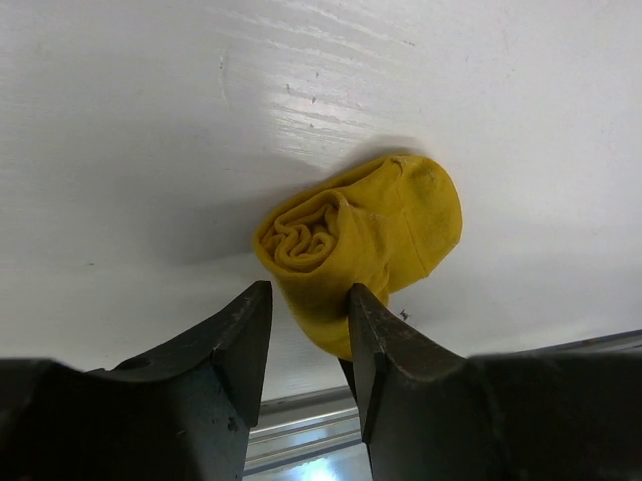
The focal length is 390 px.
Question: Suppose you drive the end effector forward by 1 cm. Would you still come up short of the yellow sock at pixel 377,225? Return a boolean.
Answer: true

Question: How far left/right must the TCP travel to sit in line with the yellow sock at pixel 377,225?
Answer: Maybe 1.1 in right.

